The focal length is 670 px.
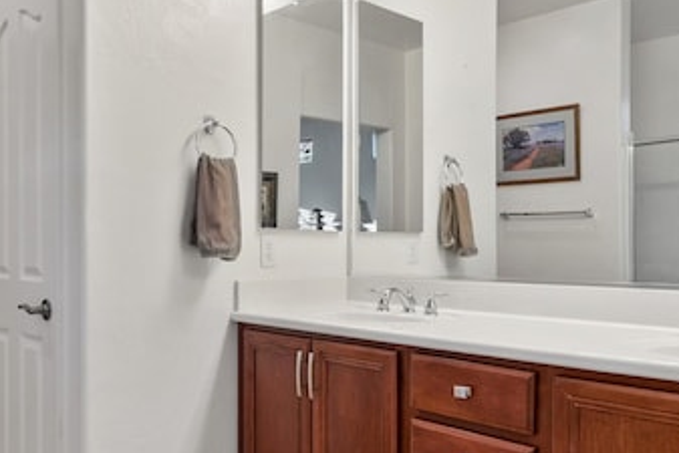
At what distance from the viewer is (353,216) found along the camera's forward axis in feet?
8.52

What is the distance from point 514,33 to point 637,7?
37 cm

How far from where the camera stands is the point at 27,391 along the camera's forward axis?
2.10m

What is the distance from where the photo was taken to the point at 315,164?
2493 mm

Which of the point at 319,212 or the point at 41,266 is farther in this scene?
the point at 319,212

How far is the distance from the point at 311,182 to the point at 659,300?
1.22 m

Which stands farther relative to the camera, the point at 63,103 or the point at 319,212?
the point at 319,212

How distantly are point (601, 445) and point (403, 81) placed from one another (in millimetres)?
1577

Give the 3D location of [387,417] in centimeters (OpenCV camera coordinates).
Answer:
(12, 50, 170)

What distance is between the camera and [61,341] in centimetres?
187

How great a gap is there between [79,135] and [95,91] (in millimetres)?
132

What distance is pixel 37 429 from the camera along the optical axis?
6.68 feet

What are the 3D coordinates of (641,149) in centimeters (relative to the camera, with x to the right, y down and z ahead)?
(83, -21, 189)

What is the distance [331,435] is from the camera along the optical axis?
6.07ft

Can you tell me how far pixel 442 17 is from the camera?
241cm

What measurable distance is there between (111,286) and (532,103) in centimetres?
139

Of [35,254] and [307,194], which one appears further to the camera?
[307,194]

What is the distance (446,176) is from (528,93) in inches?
16.0

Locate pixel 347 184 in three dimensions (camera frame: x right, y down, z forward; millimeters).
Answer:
(27, -161, 2604)

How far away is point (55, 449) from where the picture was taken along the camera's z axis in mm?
1890

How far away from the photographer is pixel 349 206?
8.53ft
